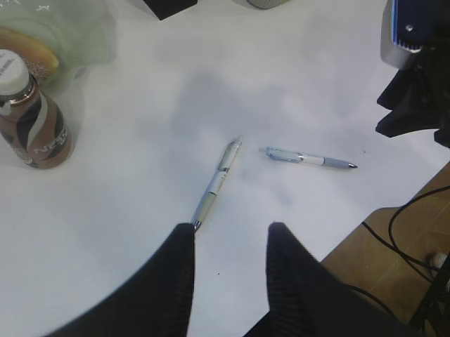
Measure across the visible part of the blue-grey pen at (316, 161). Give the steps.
Physical size: about 14.2 cm
Endpoints: (260, 151), (354, 168)
Size in pixels = sqrt((354 - 260)^2 + (168 - 151)^2) = 96 px
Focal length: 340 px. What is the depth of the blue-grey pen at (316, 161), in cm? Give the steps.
Depth = focal length * physical size / size in pixels = 340 * 14.2 / 96 = 50.3 cm
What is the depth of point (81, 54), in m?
0.45
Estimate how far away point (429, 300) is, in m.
0.54
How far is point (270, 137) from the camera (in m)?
0.49
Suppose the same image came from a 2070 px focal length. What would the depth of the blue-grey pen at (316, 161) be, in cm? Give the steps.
Depth = focal length * physical size / size in pixels = 2070 * 14.2 / 96 = 306.2 cm
